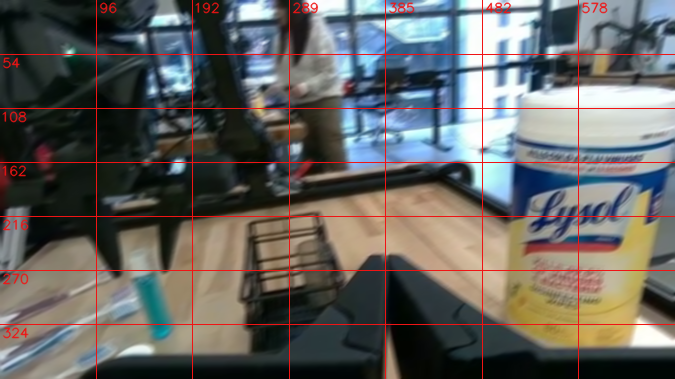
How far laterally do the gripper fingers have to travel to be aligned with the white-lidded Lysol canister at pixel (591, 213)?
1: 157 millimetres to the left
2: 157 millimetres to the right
2
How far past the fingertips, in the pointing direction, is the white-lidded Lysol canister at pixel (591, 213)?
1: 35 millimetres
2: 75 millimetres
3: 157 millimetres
3
